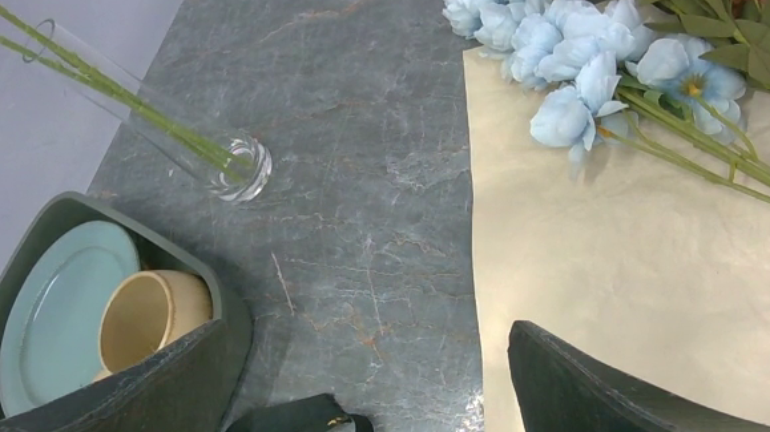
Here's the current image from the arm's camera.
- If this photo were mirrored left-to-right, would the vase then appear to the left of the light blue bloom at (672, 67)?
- no
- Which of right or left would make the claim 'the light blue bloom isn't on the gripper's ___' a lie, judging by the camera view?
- right
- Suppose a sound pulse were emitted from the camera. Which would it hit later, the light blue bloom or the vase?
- the vase
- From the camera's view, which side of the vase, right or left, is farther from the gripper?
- left
